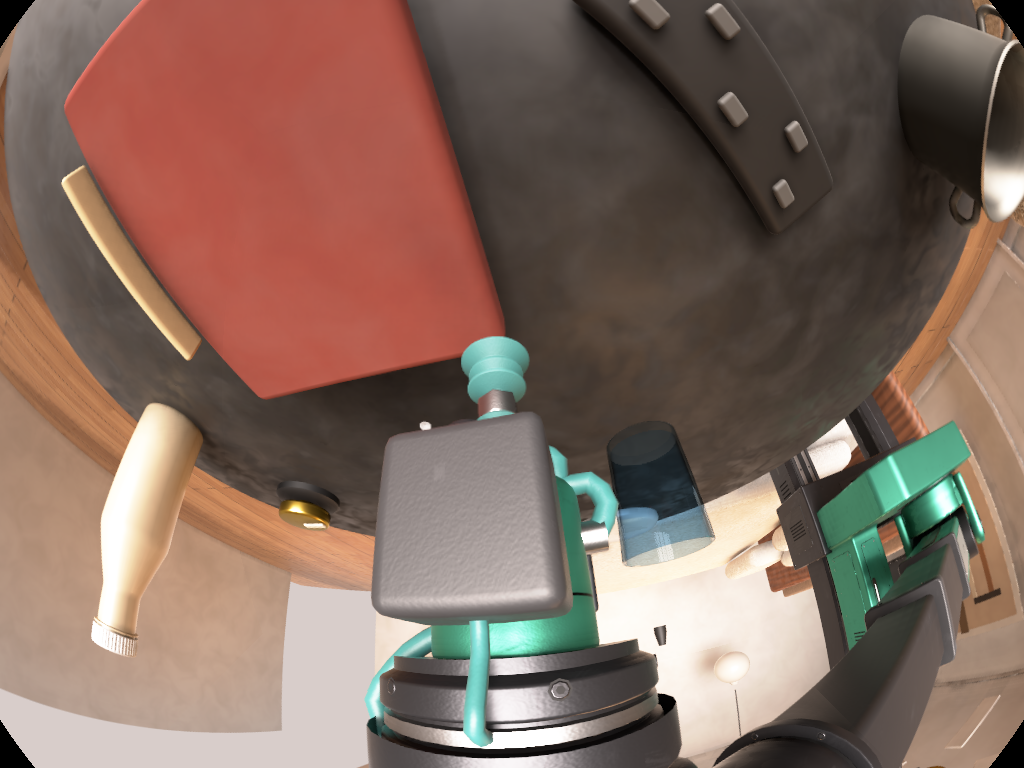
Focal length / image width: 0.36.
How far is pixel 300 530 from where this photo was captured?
9.667 ft

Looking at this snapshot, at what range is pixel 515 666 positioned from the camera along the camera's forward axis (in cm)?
4.9

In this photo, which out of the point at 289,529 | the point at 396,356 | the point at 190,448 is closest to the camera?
the point at 396,356

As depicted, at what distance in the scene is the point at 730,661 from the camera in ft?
7.745

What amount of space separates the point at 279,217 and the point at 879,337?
434mm

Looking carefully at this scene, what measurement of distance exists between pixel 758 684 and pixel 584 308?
17.101 ft

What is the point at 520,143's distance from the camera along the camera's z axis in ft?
0.403

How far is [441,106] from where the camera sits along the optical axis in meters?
0.109

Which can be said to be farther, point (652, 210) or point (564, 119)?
point (652, 210)

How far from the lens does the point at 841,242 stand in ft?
0.491

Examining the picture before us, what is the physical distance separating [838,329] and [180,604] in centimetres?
569.7

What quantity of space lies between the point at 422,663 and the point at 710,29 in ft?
0.650

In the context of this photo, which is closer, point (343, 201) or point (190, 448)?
point (343, 201)

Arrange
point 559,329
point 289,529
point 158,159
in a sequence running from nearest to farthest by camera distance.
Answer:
point 158,159, point 559,329, point 289,529

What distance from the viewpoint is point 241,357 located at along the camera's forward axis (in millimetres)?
163

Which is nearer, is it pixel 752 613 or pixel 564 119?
pixel 564 119

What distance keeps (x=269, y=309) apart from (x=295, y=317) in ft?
0.045

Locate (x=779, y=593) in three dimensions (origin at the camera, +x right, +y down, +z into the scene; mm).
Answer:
(3373, 2642, 3261)

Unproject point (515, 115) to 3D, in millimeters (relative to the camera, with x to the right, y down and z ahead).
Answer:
(1, -101, 114)

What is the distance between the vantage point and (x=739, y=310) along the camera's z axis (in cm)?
19.3

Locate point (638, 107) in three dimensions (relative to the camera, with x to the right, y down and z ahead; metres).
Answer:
(0.049, -0.108, 0.110)

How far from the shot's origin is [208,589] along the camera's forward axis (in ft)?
10.412

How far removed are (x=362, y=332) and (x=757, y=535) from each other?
7.773 ft
